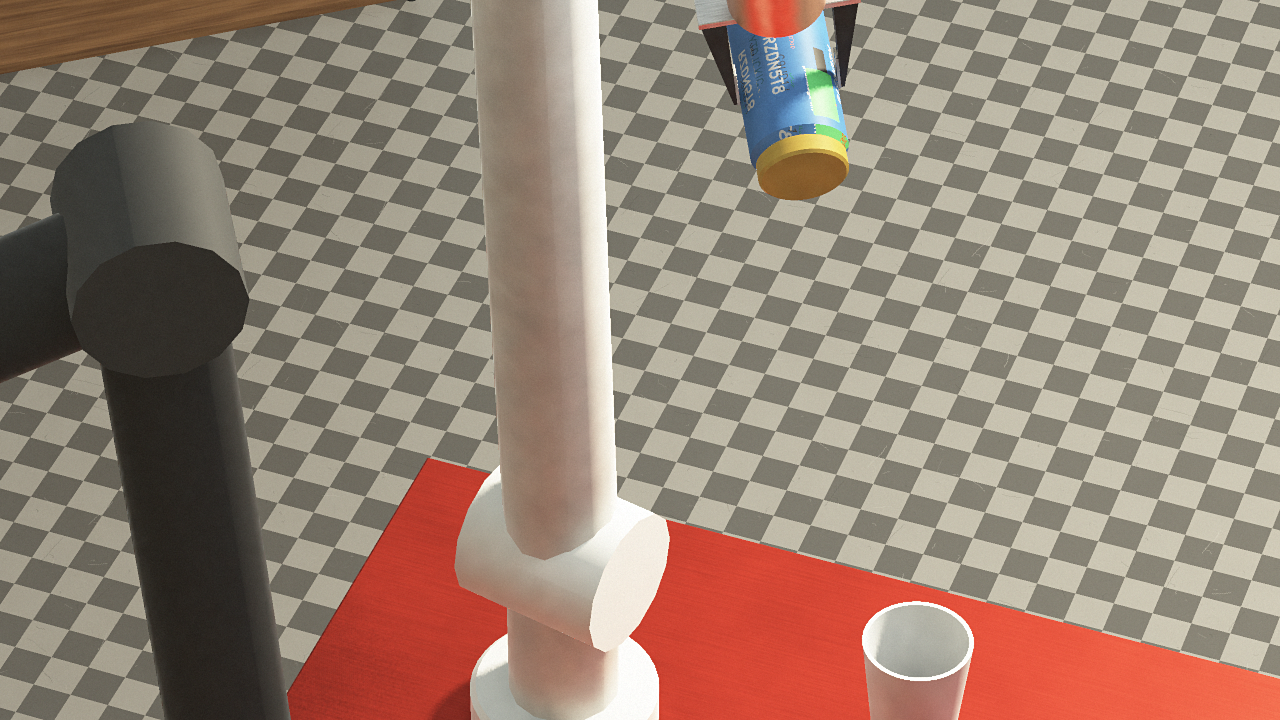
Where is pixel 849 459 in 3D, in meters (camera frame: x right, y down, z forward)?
(0.197, 0.093, 4.482)

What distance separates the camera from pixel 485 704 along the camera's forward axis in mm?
3233

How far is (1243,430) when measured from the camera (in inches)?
177.64

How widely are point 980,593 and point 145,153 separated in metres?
1.979

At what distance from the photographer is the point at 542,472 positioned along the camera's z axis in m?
3.061

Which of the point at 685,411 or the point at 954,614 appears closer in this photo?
the point at 954,614

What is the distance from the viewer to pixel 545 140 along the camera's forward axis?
2.862 meters

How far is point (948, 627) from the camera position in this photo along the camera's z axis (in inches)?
126.15

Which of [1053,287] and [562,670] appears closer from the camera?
[562,670]

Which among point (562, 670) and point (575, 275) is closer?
point (575, 275)

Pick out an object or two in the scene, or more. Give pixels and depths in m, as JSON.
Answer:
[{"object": "jar", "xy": [791, 111], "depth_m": 3.166}]

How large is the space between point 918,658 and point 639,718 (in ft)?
0.634

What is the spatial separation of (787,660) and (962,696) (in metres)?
0.161

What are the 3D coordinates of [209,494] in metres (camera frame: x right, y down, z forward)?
(-0.232, 0.072, 2.572)

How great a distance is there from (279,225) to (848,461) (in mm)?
651

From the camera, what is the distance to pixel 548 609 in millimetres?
3127

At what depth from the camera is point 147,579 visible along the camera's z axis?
2.628m

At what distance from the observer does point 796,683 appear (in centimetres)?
329.6
